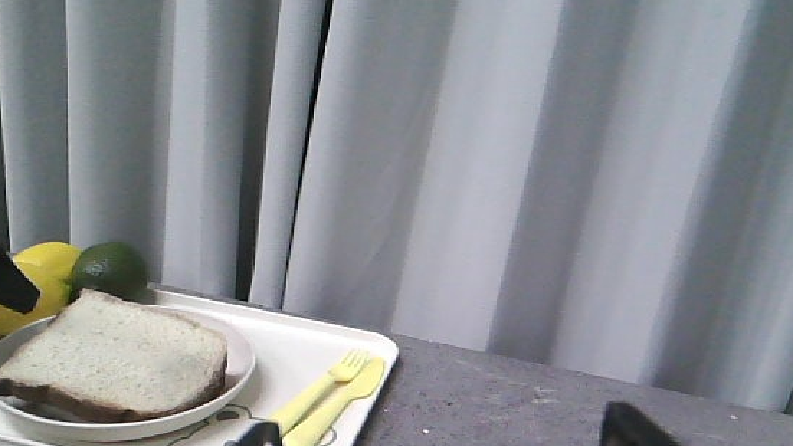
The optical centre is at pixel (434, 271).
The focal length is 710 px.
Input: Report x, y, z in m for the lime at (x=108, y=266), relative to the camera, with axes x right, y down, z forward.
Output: (-0.297, -0.004, 0.650)
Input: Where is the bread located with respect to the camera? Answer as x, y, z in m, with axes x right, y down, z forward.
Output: (-0.233, 0.065, 0.520)
